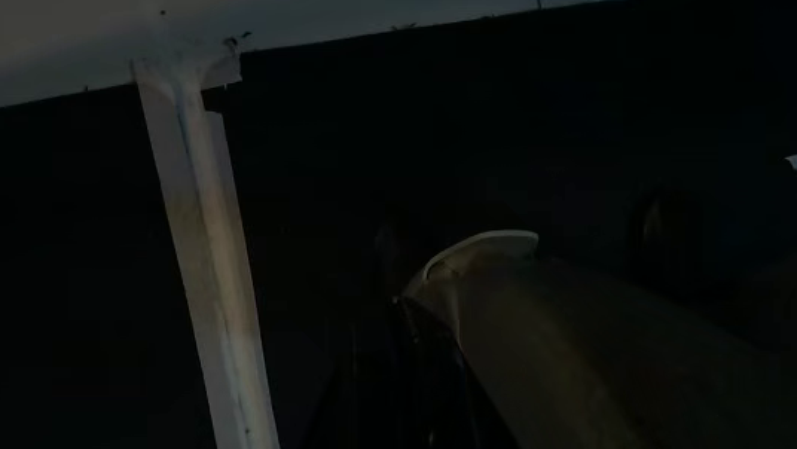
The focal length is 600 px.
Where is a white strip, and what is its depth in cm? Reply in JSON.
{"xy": [186, 136], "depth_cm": 56.6}
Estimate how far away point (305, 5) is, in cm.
56.1
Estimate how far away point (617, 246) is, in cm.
58.9
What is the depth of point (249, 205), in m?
0.573
